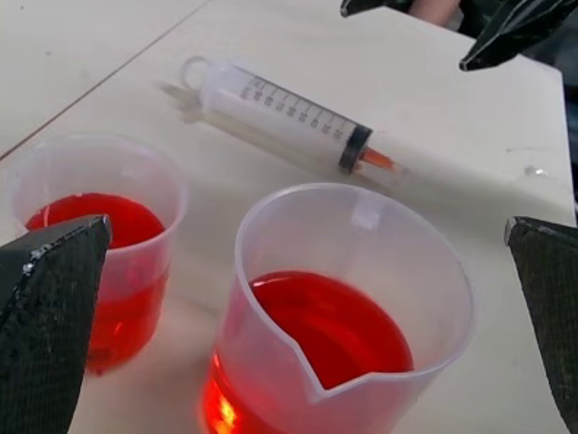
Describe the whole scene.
Two clear plastic containers holding red liquid stand on a pale tabletop, and a large plastic syringe lies behind them. Dark gripper fingers show at the left and right edges. More dark, shiny fingers are visible at the top right.

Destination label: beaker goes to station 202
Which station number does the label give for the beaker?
The label says the beaker goes to station 202.

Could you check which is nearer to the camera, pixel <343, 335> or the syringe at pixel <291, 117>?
pixel <343, 335>

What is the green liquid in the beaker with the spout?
The liquid is red, not green.

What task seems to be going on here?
It looks like a liquid handling task, perhaps moving liquid between containers.

